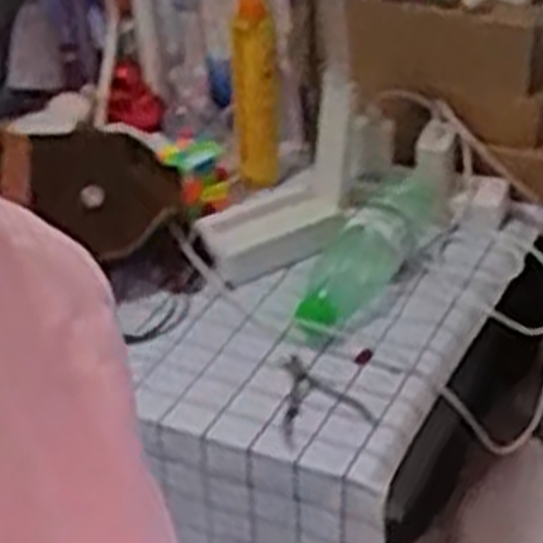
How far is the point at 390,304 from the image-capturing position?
1058mm

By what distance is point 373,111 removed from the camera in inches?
45.98

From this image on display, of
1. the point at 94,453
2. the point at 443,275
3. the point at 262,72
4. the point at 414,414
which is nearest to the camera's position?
the point at 94,453

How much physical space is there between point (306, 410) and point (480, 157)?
0.33 meters

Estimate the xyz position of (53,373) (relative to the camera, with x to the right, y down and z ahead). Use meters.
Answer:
(-0.047, 0.022, 0.270)

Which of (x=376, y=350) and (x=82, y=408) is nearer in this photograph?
(x=82, y=408)

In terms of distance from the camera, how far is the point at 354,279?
43.38 inches

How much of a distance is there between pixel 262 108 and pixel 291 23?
0.09 metres

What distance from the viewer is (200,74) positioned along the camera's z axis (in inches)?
49.30

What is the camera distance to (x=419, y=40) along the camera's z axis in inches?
48.69

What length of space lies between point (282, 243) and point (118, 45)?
27.1 cm

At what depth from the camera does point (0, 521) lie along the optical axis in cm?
25.4

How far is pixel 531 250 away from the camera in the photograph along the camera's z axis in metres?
1.15

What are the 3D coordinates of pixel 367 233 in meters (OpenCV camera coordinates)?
(0.084, -0.033, 1.090)

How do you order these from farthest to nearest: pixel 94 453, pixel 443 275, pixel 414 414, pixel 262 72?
pixel 262 72
pixel 443 275
pixel 414 414
pixel 94 453

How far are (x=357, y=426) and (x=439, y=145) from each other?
31.8cm

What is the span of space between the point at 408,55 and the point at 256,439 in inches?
19.28

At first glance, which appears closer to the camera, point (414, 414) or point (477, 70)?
point (414, 414)

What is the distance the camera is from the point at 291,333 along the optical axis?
3.347ft

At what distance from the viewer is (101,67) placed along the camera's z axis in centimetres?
124.7

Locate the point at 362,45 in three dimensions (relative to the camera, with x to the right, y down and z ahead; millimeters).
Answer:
(93, -229, 1281)

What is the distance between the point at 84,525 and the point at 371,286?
82.3 cm

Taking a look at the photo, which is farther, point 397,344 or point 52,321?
point 397,344
